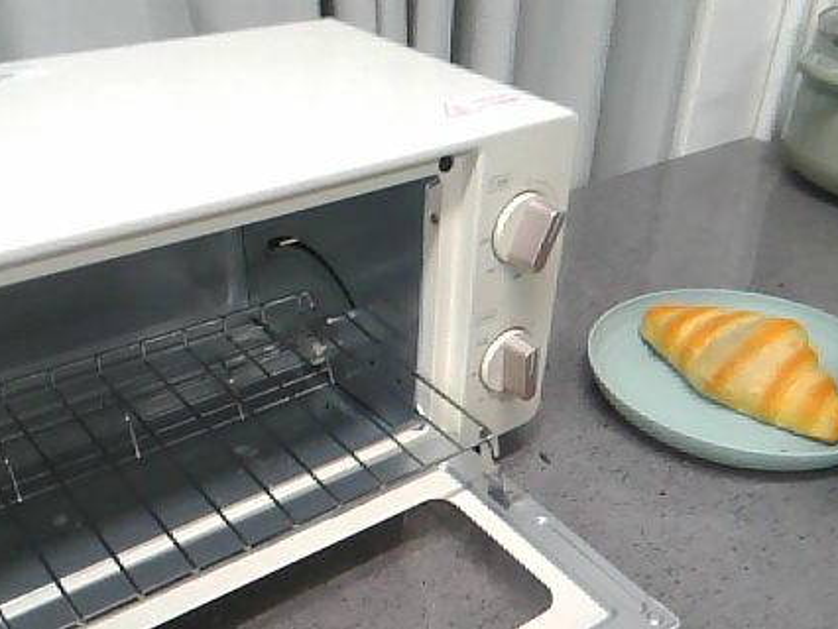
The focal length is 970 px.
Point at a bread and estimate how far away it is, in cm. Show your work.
Location: (754, 362)
Edge pixels: (733, 408), (766, 316)
Size in pixels = sqrt((766 - 733)**2 + (408 - 316)**2) = 98 px
Real size ~ 6.3 cm
Distance from the camera = focal length * real size / size in pixels = 970 * 6.3 / 98 = 62.4 cm
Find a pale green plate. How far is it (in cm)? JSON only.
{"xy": [644, 388], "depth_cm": 62.7}
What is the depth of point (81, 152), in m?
0.38
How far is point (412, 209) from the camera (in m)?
0.47
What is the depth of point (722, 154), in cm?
98.7
